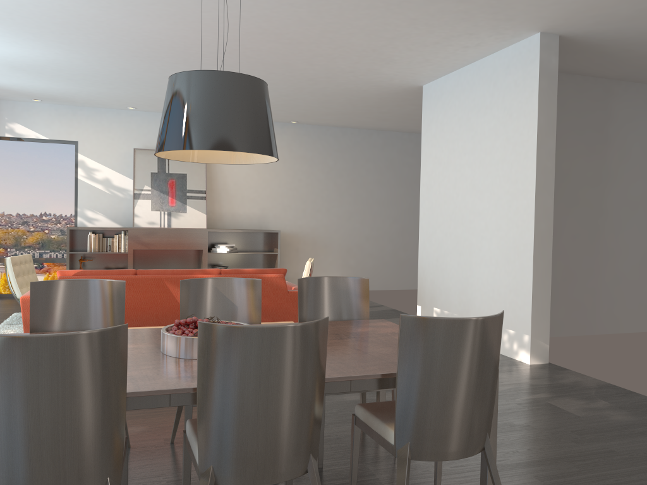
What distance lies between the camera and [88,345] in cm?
171

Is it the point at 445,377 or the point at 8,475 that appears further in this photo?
the point at 445,377

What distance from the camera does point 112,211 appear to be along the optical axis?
946cm

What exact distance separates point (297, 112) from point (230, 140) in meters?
7.18

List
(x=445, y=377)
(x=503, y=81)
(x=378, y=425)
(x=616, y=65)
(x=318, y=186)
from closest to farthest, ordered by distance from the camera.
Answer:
1. (x=445, y=377)
2. (x=378, y=425)
3. (x=503, y=81)
4. (x=616, y=65)
5. (x=318, y=186)

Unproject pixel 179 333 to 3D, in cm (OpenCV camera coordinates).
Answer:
(-64, 43, 250)

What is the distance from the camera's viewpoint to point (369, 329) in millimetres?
3183

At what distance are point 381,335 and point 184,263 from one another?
671 centimetres

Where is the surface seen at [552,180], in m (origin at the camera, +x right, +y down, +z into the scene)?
(2.19, -0.55, 5.36)

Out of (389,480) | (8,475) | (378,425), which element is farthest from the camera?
(389,480)

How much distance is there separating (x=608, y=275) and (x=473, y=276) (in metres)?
2.00

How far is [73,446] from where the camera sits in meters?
1.73

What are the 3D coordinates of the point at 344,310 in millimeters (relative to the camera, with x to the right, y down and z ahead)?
(136, 468, 3600)

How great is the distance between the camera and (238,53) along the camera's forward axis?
6133 millimetres

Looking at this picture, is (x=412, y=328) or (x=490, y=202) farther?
(x=490, y=202)

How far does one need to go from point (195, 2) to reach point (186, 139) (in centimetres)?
291

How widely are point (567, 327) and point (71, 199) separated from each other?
7769mm

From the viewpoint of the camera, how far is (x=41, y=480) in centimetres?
172

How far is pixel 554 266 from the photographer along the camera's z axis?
668cm

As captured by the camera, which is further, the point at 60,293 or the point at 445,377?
the point at 60,293

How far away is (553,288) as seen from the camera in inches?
263

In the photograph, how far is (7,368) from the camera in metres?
1.64

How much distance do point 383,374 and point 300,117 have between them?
806cm
